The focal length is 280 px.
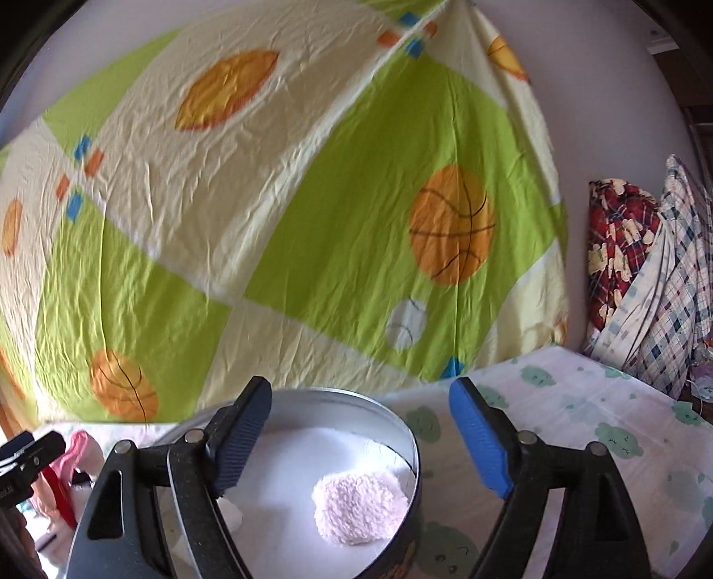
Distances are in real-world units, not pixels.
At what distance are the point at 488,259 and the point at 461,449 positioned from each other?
0.849 ft

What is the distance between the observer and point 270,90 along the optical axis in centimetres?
27.4

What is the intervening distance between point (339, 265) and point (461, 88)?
34.0 centimetres

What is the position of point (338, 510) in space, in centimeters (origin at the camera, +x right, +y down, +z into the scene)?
(-1.4, 16.0, 15.2)

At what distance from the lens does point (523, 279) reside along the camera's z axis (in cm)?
36.8

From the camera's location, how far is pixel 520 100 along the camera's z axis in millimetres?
319

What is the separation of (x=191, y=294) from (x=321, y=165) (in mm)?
224

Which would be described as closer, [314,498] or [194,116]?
[314,498]

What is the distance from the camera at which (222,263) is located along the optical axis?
302 mm

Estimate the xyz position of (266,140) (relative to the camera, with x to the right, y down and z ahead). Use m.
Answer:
(-0.110, -0.184, 0.288)

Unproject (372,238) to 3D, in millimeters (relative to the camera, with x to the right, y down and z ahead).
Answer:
(20, -65, 348)

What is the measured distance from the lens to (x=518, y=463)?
0.185 feet

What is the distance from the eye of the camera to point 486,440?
0.072 metres

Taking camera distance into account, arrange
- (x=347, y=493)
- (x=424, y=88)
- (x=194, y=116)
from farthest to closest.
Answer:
(x=424, y=88) → (x=194, y=116) → (x=347, y=493)

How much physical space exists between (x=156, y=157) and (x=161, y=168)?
0.069 ft

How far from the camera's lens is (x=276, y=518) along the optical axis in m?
0.171

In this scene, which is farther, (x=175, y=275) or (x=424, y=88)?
(x=424, y=88)

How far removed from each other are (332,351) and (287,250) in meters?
0.146

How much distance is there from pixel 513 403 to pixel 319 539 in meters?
0.272

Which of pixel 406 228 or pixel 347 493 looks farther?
pixel 406 228

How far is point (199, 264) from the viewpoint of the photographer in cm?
29.5

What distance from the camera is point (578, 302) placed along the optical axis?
0.424 m

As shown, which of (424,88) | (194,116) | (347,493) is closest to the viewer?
(347,493)
